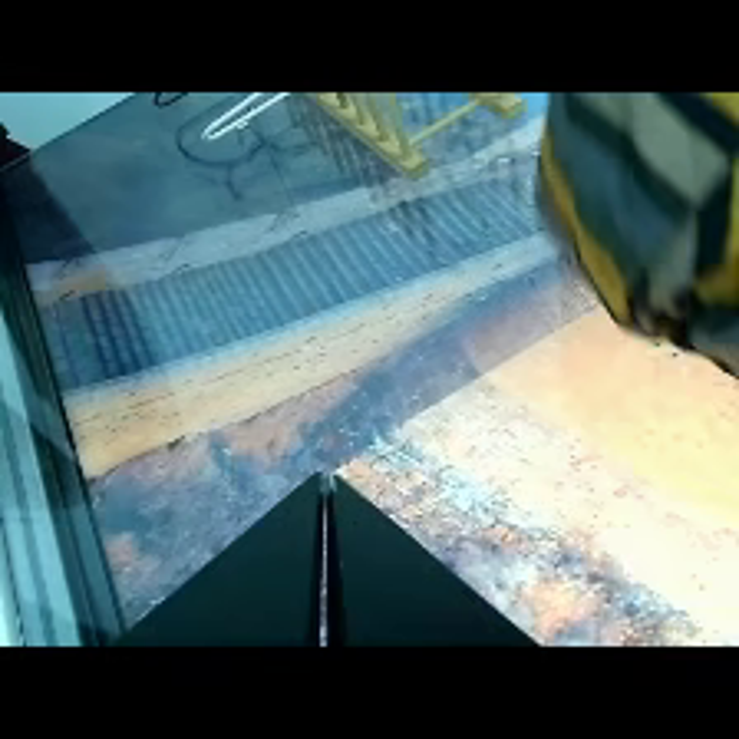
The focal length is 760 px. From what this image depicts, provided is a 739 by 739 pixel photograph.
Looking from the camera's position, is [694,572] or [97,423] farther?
[97,423]

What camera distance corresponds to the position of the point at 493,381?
50.1 centimetres

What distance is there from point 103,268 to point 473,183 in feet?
1.14

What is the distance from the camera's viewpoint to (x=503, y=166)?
62.2 centimetres

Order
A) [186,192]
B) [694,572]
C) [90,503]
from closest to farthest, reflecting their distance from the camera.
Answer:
[694,572], [90,503], [186,192]

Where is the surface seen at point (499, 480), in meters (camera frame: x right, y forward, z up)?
(0.108, 0.457, -0.043)

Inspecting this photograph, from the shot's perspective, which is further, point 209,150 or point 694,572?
point 209,150

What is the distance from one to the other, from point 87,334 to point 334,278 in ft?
0.74

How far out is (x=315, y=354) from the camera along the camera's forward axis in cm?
56.4

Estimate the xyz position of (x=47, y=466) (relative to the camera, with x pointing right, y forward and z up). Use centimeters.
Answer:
(-20.9, 58.0, -4.4)

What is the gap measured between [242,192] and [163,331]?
174 millimetres

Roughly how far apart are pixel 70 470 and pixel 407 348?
0.876 feet

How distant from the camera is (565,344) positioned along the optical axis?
1.633 ft

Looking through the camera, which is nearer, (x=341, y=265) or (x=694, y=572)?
(x=694, y=572)

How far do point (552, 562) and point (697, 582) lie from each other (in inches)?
2.79

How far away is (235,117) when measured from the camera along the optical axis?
2.646ft

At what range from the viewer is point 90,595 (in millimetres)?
498

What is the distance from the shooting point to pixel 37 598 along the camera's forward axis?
511mm

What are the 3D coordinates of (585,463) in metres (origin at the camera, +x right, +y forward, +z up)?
(0.156, 0.444, -0.032)

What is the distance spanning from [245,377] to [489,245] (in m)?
0.21

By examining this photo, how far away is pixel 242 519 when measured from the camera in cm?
49.5

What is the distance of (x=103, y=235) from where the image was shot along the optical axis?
2.455 feet

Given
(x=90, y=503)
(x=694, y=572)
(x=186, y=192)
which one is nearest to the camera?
(x=694, y=572)
